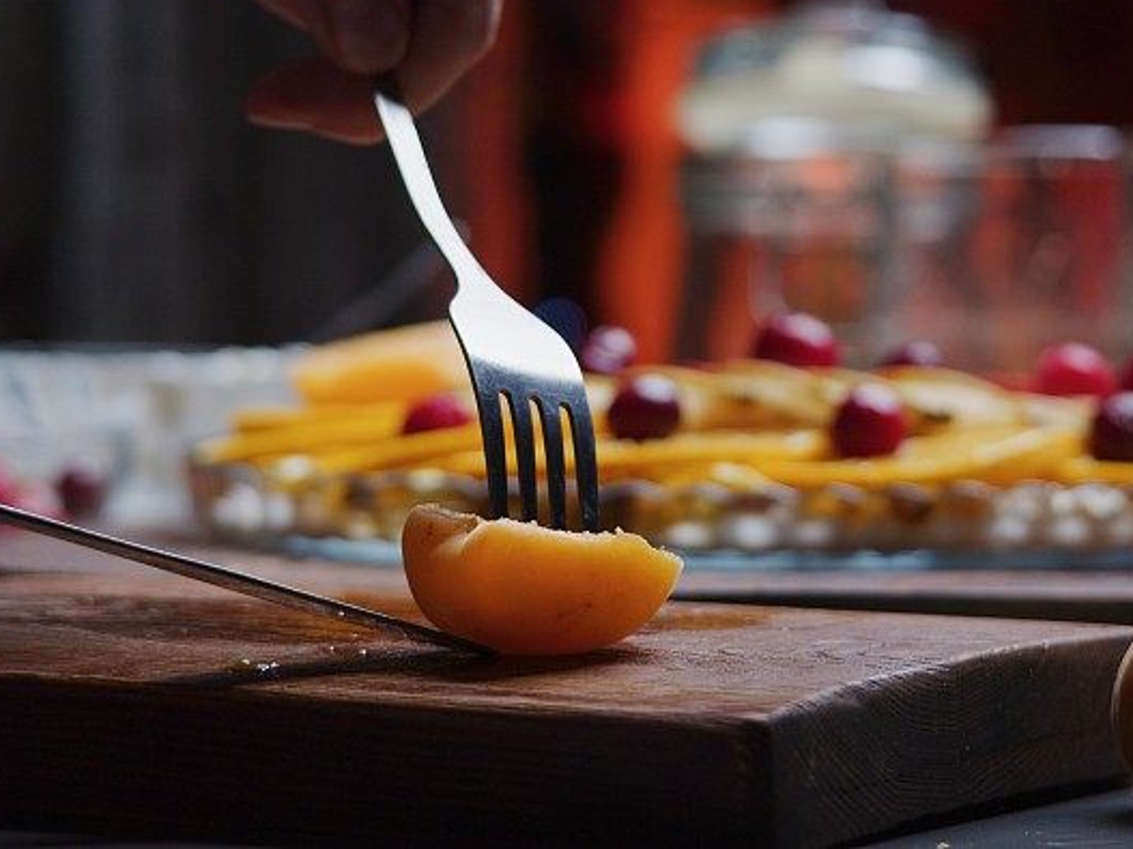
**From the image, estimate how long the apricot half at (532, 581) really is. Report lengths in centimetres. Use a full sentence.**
The longest visible dimension of the apricot half at (532, 581) is 5.1 cm.

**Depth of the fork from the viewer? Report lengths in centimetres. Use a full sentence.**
The estimated depth of the fork from the camera is 74.8 cm.

